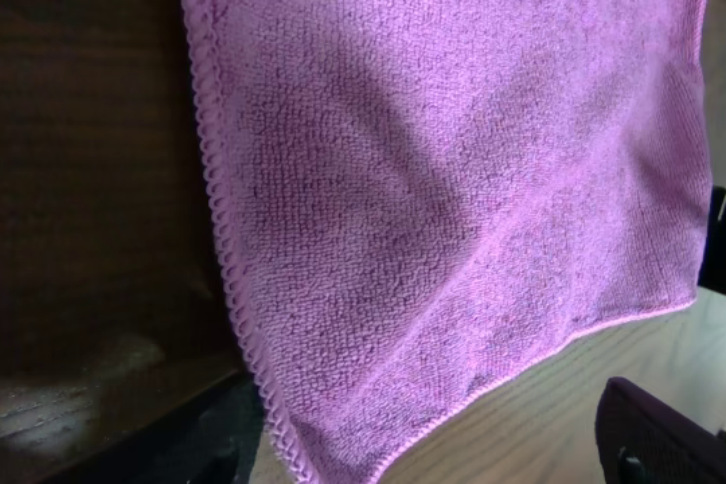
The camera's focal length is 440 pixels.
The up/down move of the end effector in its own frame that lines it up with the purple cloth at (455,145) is 3.8 centimeters up.
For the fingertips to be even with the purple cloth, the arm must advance 6.9 centimeters.
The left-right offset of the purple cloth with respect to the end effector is 1.0 centimeters to the right.
